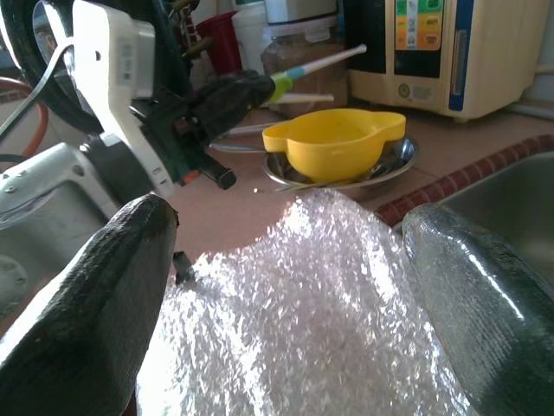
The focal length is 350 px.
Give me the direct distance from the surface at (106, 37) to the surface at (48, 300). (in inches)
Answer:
Roughly 6.1 in in a straight line.
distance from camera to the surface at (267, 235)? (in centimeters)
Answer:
It's roughly 27.3 cm from the lens.
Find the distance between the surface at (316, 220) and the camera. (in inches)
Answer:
About 10.3 in.
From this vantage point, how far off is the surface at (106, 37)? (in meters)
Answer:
That's 0.169 m.
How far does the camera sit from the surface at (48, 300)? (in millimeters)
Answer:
The camera is 58 mm from the surface at (48, 300).
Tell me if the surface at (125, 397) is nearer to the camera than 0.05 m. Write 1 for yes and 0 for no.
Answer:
0
